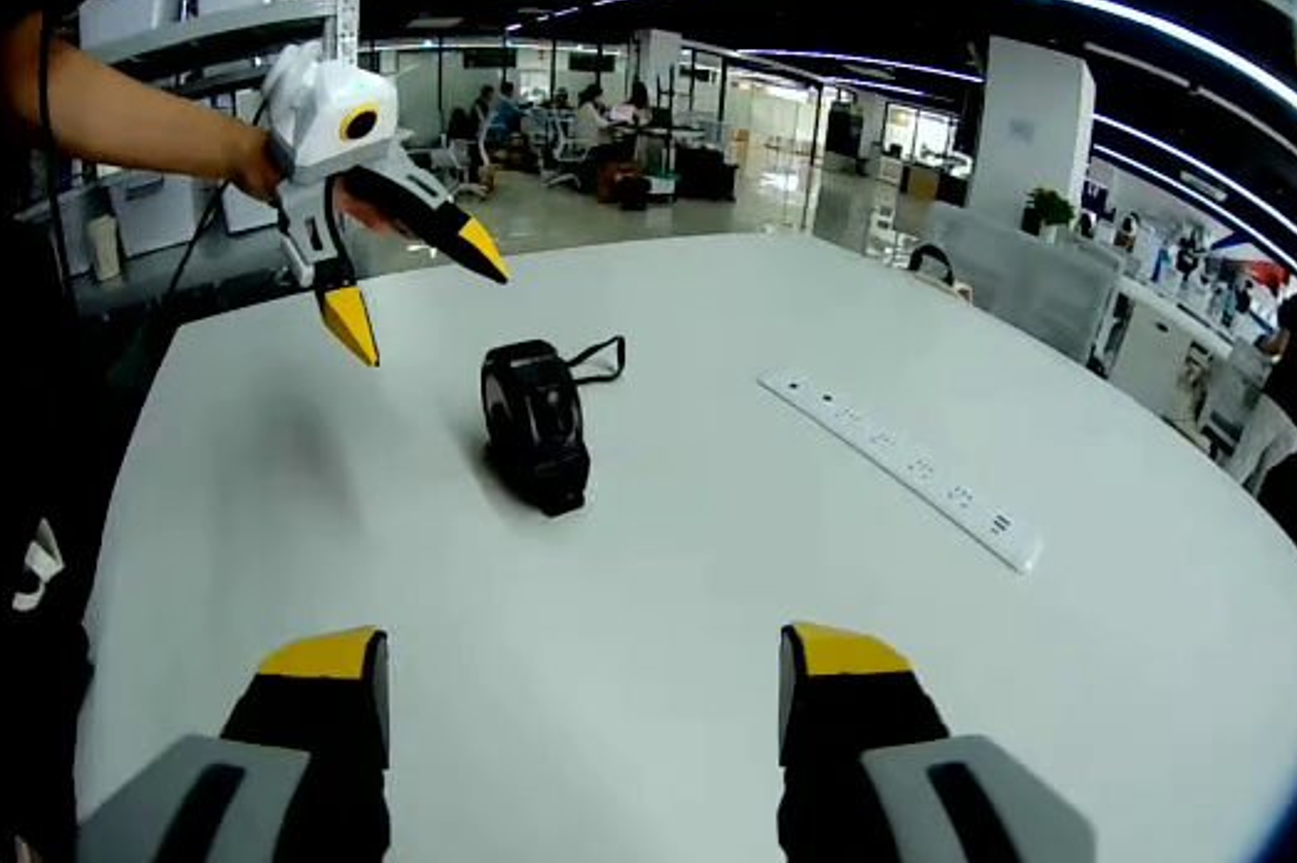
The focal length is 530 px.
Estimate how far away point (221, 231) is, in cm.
110.6
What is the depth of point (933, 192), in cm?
459.7
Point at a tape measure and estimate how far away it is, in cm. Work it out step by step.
Position in the image: (524, 380)
Opposite edges: (553, 348), (553, 514)
Span in pixels = 514 - 348 = 166 px
Actual span ≈ 10.1 cm
Depth = focal length × actual span / span in pixels = 530 × 10.1 / 166 = 32.2 cm
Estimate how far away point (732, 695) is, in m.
0.21
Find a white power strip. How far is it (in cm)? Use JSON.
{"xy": [988, 522], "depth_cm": 30.0}
